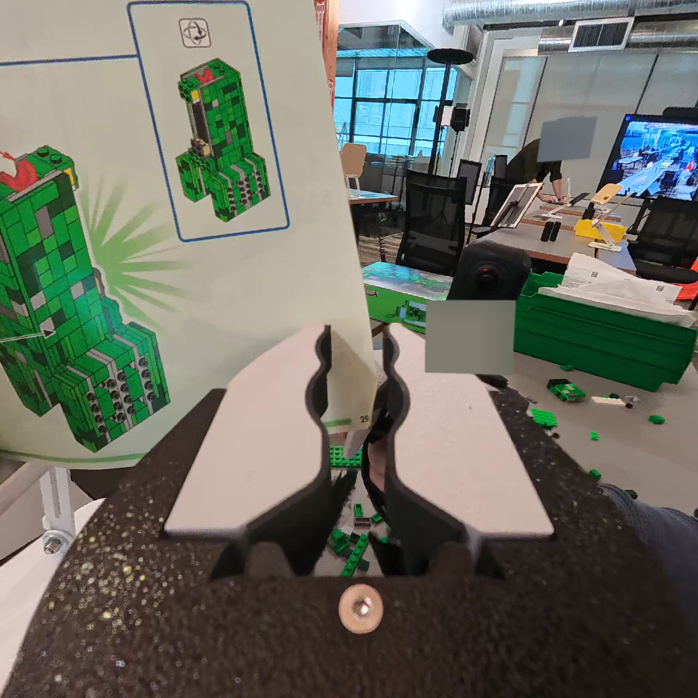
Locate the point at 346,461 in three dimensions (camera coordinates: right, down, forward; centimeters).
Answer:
(-0.2, 12.8, 41.5)

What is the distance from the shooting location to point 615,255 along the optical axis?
1.990 meters

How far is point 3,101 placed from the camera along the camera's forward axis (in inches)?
4.87

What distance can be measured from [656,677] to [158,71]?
182mm

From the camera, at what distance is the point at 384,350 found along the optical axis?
0.122 metres

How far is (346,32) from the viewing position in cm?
468.8

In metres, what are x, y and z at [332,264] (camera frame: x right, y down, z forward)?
(-0.006, -0.032, 0.139)

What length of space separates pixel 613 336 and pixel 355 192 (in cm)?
285.1

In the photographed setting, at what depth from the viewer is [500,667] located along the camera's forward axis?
0.043 metres

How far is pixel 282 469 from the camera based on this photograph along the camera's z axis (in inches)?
2.90

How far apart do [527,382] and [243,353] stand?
608mm

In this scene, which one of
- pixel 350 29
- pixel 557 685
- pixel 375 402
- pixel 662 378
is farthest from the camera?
pixel 350 29

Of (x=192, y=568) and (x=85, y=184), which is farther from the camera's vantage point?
(x=85, y=184)

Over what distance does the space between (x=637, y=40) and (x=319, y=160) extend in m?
7.432

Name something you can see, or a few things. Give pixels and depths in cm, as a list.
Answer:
- green printed box (407, 291): 78.4 cm
- loose green bricks (558, 389): 59.2 cm
- grey table (676, 437): 53.0 cm
- green bin (601, 343): 65.1 cm
- instruction booklet (118, 210): 13.2 cm

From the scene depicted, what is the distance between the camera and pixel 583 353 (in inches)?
26.53

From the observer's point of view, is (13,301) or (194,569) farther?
(13,301)

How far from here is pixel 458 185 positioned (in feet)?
6.976
